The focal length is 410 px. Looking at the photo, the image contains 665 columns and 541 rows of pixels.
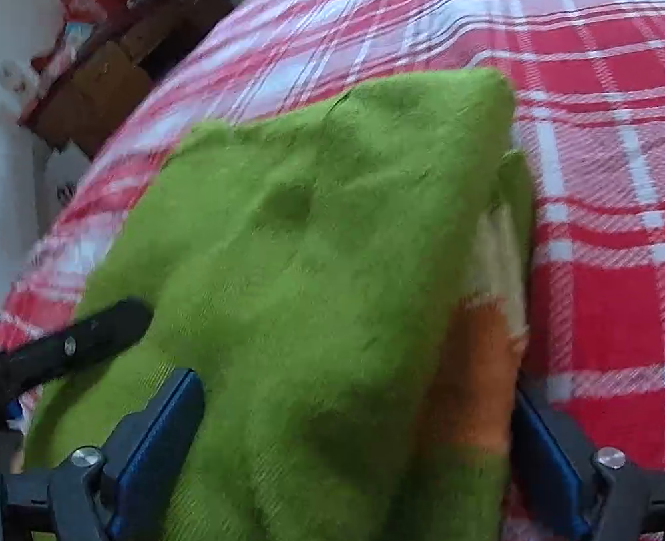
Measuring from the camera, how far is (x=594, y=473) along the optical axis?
6.1cm

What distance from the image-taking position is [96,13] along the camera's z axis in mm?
1435

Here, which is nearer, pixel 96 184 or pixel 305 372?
pixel 305 372

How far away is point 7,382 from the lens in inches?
4.93

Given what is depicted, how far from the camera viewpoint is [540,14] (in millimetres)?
174

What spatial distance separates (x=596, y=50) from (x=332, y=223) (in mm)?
151

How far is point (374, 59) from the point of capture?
9.11 inches

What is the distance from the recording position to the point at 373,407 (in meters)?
0.08

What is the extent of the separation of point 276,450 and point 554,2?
26.1cm

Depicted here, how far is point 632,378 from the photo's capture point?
75 millimetres

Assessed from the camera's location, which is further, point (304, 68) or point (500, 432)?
point (304, 68)

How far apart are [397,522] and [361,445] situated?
22 mm

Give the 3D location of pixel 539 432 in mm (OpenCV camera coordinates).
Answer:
(45, 36, 75)

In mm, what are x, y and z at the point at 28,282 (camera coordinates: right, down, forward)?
(-331, 15, 353)

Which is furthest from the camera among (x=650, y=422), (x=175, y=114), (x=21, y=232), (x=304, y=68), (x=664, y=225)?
(x=21, y=232)

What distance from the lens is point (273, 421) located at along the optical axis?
8.2 centimetres

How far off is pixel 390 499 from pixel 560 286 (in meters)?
0.07

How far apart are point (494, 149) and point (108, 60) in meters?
1.69

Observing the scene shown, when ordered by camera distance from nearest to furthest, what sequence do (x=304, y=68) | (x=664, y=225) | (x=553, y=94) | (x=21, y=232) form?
(x=664, y=225)
(x=553, y=94)
(x=304, y=68)
(x=21, y=232)

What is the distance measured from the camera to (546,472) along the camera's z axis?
70 millimetres

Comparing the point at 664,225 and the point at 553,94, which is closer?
the point at 664,225

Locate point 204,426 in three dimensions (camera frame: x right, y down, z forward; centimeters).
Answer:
(-3.5, 4.2, 10.1)

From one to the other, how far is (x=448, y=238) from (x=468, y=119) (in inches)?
1.55
